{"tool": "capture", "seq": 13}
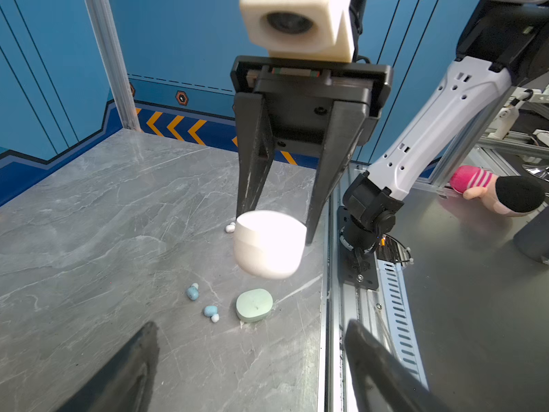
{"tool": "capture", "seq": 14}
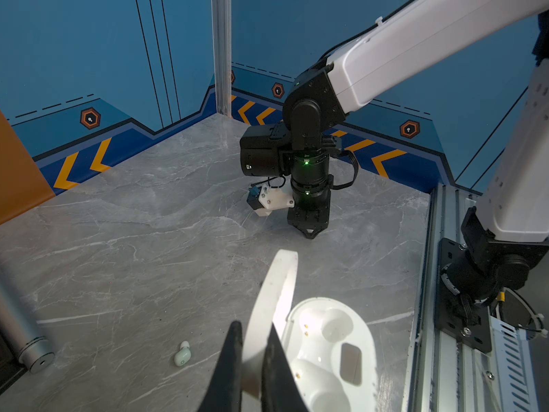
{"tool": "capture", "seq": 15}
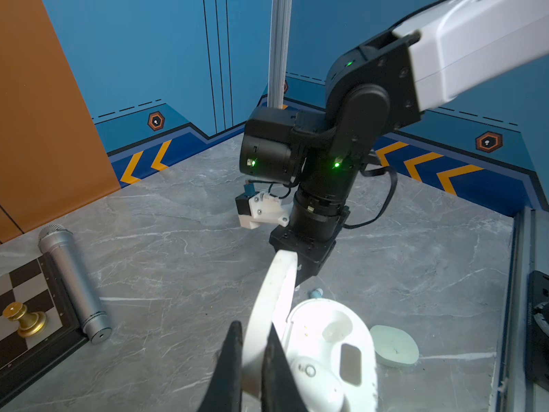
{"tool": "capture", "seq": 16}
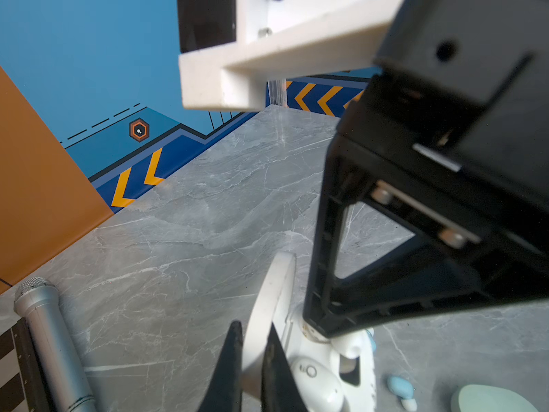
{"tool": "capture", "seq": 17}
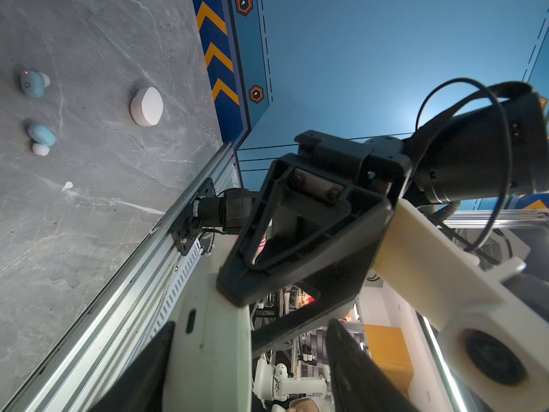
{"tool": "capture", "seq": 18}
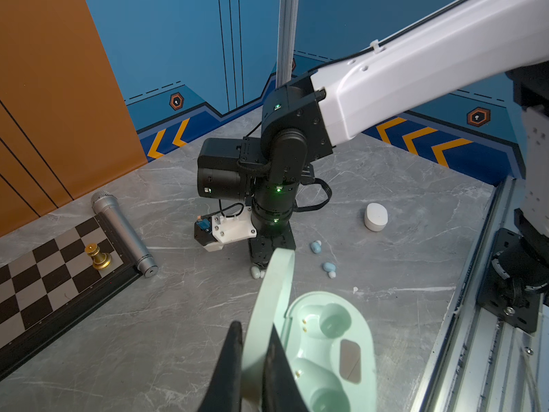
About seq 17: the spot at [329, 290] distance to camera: 6 in
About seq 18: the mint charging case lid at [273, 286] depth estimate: 4 in
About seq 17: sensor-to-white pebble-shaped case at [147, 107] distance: 13 in
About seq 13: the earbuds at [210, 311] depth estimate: 14 in
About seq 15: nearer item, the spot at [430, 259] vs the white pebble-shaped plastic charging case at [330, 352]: the white pebble-shaped plastic charging case at [330, 352]
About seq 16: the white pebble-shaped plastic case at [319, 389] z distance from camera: 3 in
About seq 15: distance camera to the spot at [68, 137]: 17 in
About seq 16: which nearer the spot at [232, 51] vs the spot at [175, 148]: the spot at [232, 51]
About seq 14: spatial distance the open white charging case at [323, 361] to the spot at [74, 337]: 15 in
